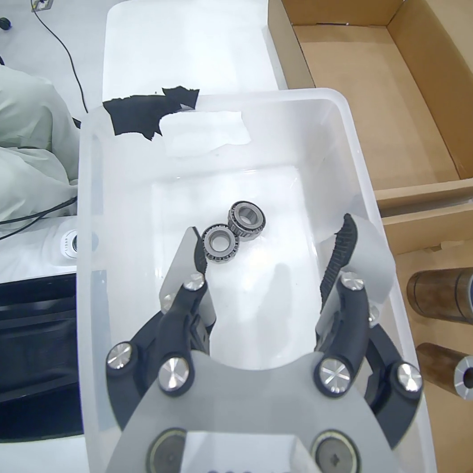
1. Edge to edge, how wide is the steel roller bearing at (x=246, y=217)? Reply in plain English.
Side to side, the width of the steel roller bearing at (x=246, y=217) is about 1.4 inches.
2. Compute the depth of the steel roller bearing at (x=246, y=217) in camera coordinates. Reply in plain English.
The camera sees the steel roller bearing at (x=246, y=217) at a depth of 8.8 inches.
